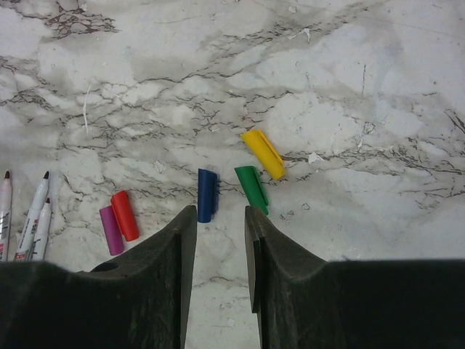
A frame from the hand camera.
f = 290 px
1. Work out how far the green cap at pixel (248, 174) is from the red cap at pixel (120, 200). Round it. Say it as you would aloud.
Four inches
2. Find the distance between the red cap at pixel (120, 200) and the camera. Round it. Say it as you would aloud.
Nine inches
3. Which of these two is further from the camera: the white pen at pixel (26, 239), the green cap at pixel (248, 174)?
The white pen
